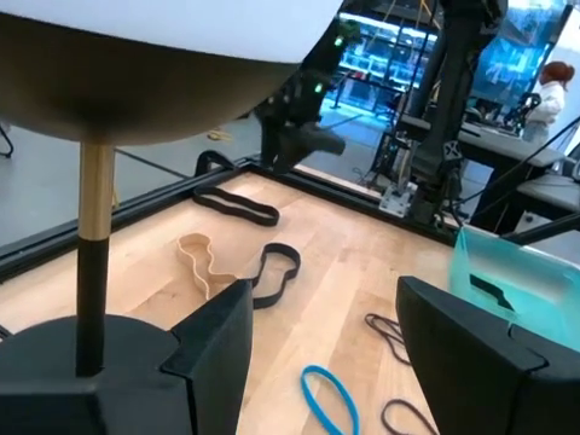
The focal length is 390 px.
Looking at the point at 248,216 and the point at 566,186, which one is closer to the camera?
the point at 248,216

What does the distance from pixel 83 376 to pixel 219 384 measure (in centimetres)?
21.3

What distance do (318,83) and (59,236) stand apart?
1.123 feet

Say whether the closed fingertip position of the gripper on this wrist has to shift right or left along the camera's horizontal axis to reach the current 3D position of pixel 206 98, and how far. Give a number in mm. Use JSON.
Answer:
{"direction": "left", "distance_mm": 36}

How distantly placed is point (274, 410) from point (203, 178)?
46.4cm

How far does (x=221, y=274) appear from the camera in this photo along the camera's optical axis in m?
0.443

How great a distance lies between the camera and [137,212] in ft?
1.696

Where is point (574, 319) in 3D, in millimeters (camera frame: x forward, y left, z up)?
(535, -391, -140)

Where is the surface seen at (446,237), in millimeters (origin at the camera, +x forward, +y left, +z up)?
(726, -289, -37)

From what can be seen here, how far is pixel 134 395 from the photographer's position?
42 mm

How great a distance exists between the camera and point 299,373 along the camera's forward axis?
13.68 inches

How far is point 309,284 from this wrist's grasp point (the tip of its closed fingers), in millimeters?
383

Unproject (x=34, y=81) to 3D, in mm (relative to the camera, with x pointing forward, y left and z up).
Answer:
(105, 70, 37)

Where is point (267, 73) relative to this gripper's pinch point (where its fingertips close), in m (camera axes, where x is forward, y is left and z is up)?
(0.026, 0.017, 0.070)

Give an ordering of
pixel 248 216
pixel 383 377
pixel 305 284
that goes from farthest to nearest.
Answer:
pixel 248 216, pixel 305 284, pixel 383 377

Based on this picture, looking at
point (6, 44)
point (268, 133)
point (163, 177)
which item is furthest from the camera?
point (163, 177)

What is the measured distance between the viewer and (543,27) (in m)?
4.219

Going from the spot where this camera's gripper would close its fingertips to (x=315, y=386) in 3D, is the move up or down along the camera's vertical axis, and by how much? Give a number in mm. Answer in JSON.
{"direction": "down", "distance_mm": 126}

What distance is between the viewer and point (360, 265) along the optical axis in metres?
0.570

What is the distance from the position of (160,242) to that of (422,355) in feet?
1.440

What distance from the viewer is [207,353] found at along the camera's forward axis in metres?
0.065

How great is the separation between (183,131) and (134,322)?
225 millimetres

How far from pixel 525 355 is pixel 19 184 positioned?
275.3 cm

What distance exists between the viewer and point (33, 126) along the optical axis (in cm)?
13.0

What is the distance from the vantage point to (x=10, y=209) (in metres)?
2.010

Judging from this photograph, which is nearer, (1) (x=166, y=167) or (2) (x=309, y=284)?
(2) (x=309, y=284)

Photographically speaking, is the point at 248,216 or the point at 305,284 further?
the point at 248,216
